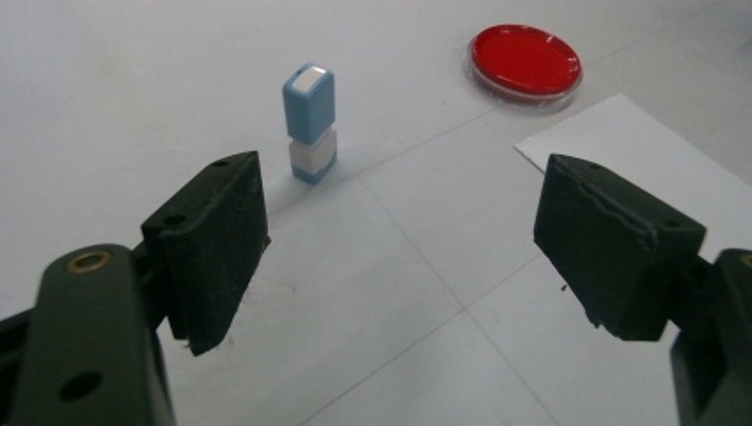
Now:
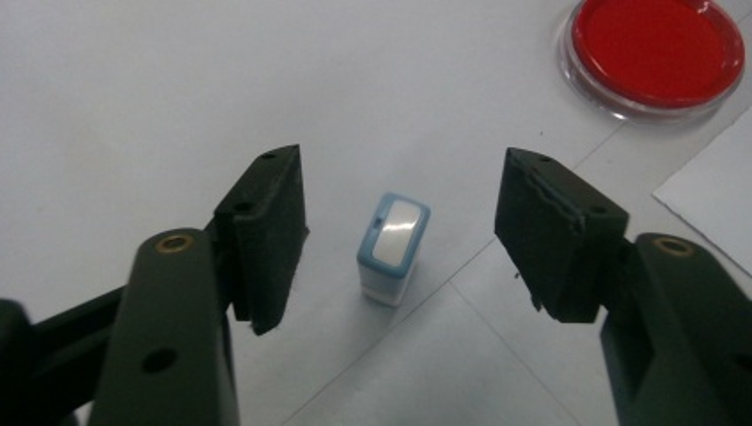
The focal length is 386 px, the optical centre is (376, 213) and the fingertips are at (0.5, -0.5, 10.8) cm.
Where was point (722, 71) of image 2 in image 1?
[570, 74]
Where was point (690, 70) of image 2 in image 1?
[550, 73]
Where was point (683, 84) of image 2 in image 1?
[546, 81]
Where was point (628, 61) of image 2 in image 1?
[508, 67]
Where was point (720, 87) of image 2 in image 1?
[570, 83]
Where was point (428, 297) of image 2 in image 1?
[339, 182]
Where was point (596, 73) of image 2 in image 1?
[488, 73]
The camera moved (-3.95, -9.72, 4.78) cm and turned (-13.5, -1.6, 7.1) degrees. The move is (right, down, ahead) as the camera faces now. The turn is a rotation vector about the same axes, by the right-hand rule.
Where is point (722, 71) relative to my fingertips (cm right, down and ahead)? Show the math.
Same point in image 1: (570, 74)
Lens distortion: small
With the camera's turn undone = (570, 74) rotated by (13.5, 1.6, -7.1) degrees = (583, -73)
Parallax in y = -73 - 71 = -144 px
Pixels from centre = -73 - 213 = -286 px
Depth = (focal length · move down - pixels from centre · move ahead) / parallax = (386 · (-9.72) - (-286) · 4.78) / (-144) = (-3751.92 - (-1367.08)) / (-144) = -2384.84 / (-144) = 16.6 cm
Right of the camera = (x - centre x) · depth / focal length = (722 - 376) · 16.6 / 386 = 14.9 cm
Down from the camera = (y - centre y) · depth / focal length = (71 - 213) · 16.6 / 386 = -6.1 cm
Offset = (right, down, depth) - fingertips = (14.9, -6.1, 16.6) - (0.5, -0.5, 10.8) = (14.4, -5.6, 5.8) cm
Between the fingers? no
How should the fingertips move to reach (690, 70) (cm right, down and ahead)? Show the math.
Same point in image 1: (550, 73)
Lens distortion: small
With the camera's turn undone = (550, 73) rotated by (13.5, 1.6, -7.1) degrees = (560, -70)
Parallax in y = -70 - 70 = -140 px
Pixels from centre = -70 - 213 = -283 px
Depth = (focal length · move down - pixels from centre · move ahead) / parallax = (386 · (-9.72) - (-283) · 4.78) / (-140) = (-3751.92 - (-1352.74)) / (-140) = -2399.18 / (-140) = 17.1 cm
Right of the camera ≈ 14.1 cm
Down from the camera ≈ -6.4 cm
Offset = (right, down, depth) - fingertips = (14.1, -6.4, 17.1) - (0.5, -0.5, 10.8) = (13.6, -5.9, 6.3) cm
Between the fingers? no
